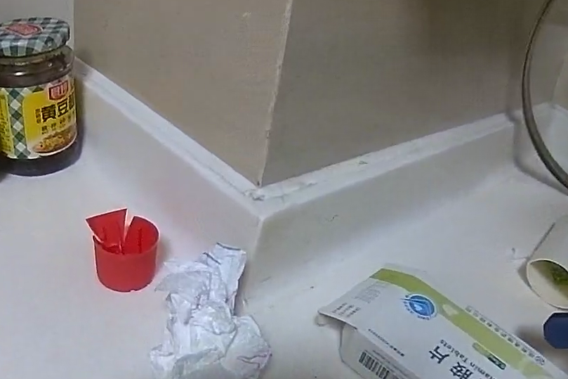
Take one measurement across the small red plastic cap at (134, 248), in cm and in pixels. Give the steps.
True span ≈ 3.5 cm
Edges: (95, 256), (158, 244)
Span in pixels = √((158 − 95)² + (256 − 244)²) = 64 px
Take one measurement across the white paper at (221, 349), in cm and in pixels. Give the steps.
True span ≈ 5.0 cm
Edges: (152, 367), (263, 339)
Span in pixels = √((263 − 152)² + (367 − 339)²) = 114 px
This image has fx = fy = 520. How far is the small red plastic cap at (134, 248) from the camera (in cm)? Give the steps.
Depth = focal length × true span / span in pixels = 520 × 3.5 / 64 = 28.4 cm
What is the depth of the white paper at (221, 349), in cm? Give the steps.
Depth = focal length × true span / span in pixels = 520 × 5.0 / 114 = 22.8 cm
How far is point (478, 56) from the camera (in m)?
0.318
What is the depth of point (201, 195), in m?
0.276
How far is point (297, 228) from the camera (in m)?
0.269
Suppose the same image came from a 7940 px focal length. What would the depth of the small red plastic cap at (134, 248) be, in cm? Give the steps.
Depth = focal length × true span / span in pixels = 7940 × 3.5 / 64 = 434.2 cm
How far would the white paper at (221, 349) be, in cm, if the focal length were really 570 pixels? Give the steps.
Depth = focal length × true span / span in pixels = 570 × 5.0 / 114 = 25.0 cm
